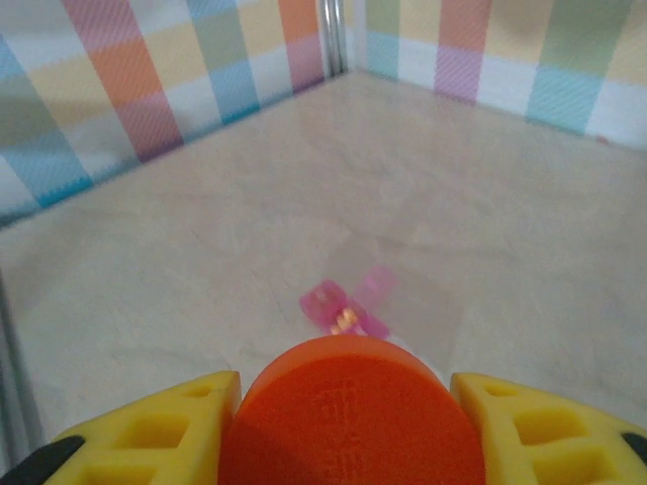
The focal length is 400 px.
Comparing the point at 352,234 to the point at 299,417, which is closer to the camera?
the point at 299,417

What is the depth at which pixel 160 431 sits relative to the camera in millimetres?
65

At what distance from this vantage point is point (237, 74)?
2.474ft

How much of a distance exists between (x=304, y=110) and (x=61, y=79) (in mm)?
382

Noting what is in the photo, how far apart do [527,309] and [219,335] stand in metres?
0.286

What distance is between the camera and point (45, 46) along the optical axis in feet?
1.823

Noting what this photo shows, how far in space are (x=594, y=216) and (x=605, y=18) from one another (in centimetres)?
24.7

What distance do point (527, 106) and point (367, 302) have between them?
1.414 feet

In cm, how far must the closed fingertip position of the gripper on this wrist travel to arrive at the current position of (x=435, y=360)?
26.8

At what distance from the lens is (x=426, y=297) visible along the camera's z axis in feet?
1.258

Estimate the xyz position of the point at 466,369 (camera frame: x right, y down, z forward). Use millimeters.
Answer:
(122, 103, 325)

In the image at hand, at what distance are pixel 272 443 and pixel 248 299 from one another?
35.6cm

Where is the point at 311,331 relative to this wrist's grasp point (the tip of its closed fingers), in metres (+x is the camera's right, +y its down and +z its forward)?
(-0.008, 0.047, 0.278)

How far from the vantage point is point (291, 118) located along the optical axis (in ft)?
2.301

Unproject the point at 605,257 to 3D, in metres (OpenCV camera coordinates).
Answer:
(0.284, 0.013, 0.391)

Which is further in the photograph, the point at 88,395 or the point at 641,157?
the point at 641,157

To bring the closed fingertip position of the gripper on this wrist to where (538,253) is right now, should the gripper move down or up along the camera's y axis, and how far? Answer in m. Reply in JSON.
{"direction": "up", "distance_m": 0.026}

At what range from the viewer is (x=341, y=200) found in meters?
0.512

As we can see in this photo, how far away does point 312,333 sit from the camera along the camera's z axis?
36.9 centimetres

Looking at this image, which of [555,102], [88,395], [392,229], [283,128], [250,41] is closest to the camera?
[88,395]

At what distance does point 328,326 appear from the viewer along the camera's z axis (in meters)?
0.355

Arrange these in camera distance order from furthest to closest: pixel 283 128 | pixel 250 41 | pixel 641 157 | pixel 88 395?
pixel 250 41, pixel 283 128, pixel 641 157, pixel 88 395

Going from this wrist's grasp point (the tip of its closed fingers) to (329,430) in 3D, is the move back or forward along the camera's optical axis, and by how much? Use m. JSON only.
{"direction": "back", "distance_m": 0.025}

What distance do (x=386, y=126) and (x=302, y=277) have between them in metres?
0.336

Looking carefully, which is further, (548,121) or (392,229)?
(548,121)

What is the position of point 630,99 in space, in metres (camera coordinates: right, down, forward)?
(0.389, -0.180, 0.491)

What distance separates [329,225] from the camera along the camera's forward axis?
18.87 inches
